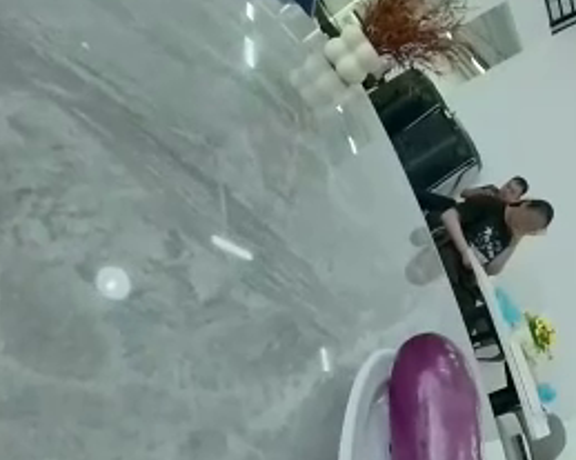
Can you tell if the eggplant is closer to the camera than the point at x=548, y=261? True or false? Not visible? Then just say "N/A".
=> True.
